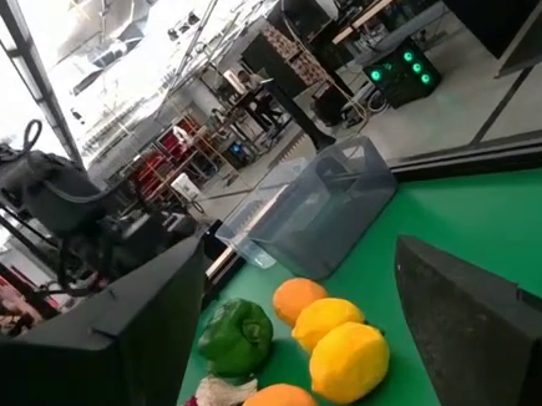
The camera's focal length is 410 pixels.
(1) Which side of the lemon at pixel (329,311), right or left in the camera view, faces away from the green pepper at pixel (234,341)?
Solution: right
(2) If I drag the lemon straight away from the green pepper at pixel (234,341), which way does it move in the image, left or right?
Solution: right
